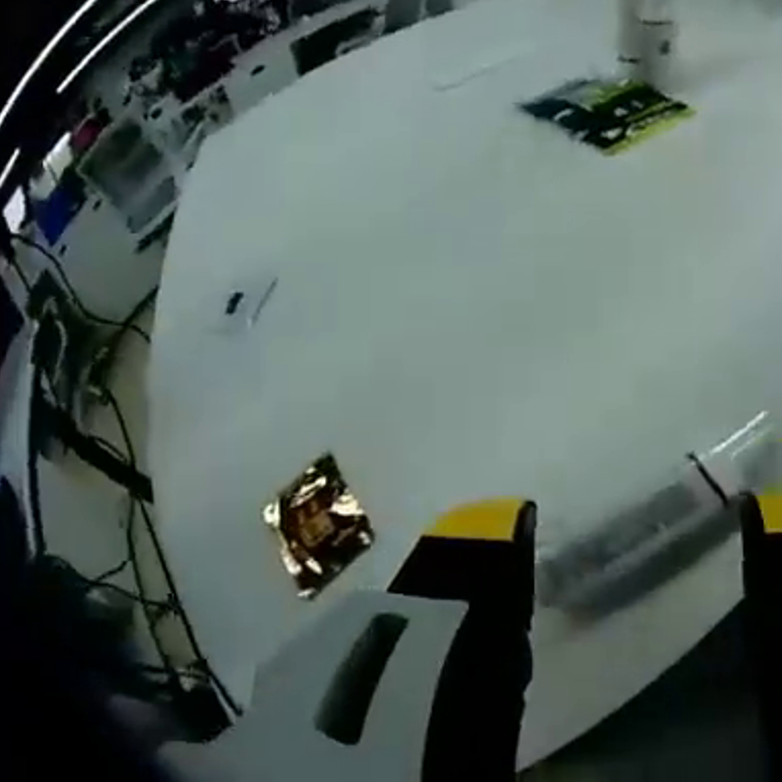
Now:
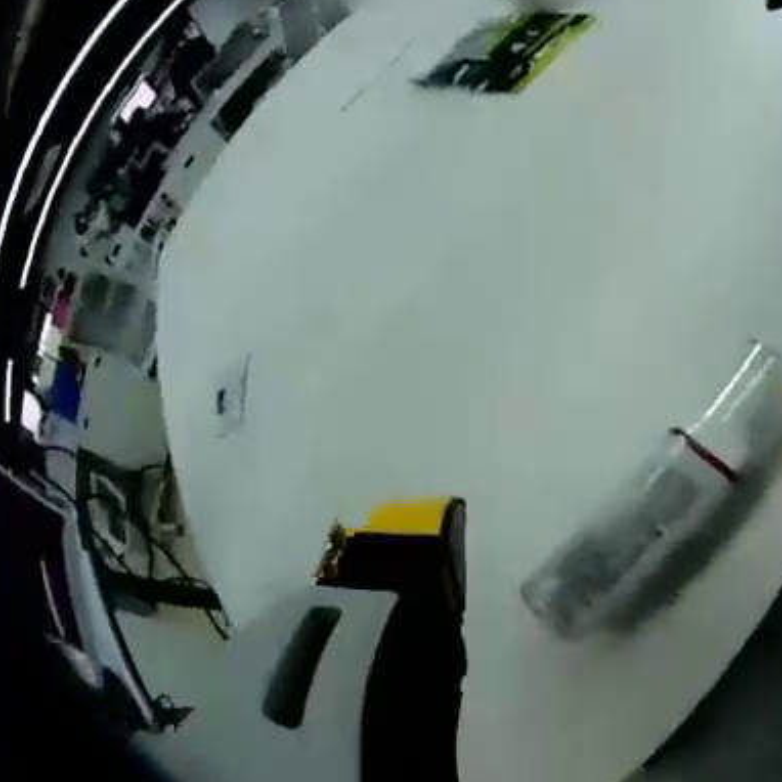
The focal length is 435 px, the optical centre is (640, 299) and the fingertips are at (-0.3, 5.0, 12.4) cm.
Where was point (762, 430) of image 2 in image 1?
[756, 472]
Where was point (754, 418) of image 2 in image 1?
[752, 462]
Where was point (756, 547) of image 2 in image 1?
[731, 559]
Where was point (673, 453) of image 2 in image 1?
[684, 471]
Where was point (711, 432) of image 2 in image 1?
[717, 463]
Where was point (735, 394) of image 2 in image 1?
[743, 440]
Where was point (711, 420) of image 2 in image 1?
[719, 454]
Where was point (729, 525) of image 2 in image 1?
[714, 538]
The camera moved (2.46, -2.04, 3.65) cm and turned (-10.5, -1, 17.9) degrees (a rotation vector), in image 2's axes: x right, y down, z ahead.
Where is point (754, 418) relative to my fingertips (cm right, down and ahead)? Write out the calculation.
Match in image 1: (752, 462)
Lens distortion: small
Corrected for the turn = (752, 462) rotated by (10.5, 1, -17.9) degrees = (786, 337)
Parallax in y = 337 - 418 = -81 px
Pixels from centre = 337 - 299 = 38 px
Depth = (focal length * move down - pixels from centre * move ahead) / parallax = (435 * (-2.04) - 38 * 3.65) / (-81) = (-887.4 - 138.7) / (-81) = -1026.1 / (-81) = 12.7 cm
Right of the camera ≈ 3.5 cm
Down from the camera ≈ 3.7 cm
Offset = (right, down, depth) - fingertips = (3.5, 3.7, 12.7) - (-0.3, 5.0, 12.4) = (3.8, -1.3, 0.3) cm
Would closing now pinch that exact spot? maybe
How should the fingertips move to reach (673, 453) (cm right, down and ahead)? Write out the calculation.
Match in image 1: (684, 471)
Lens distortion: small
Corrected for the turn = (684, 471) rotated by (10.5, 1, -17.9) degrees = (726, 364)
Parallax in y = 364 - 453 = -89 px
Pixels from centre = 364 - 299 = 65 px
Depth = (focal length * move down - pixels from centre * move ahead) / parallax = (435 * (-2.04) - 65 * 3.65) / (-89) = (-887.4 - 237.25) / (-89) = -1124.65 / (-89) = 12.6 cm
Right of the camera ≈ 1.0 cm
Down from the camera ≈ 4.7 cm
Offset = (right, down, depth) - fingertips = (1.0, 4.7, 12.6) - (-0.3, 5.0, 12.4) = (1.3, -0.3, 0.2) cm
Would closing now pinch that exact spot? yes
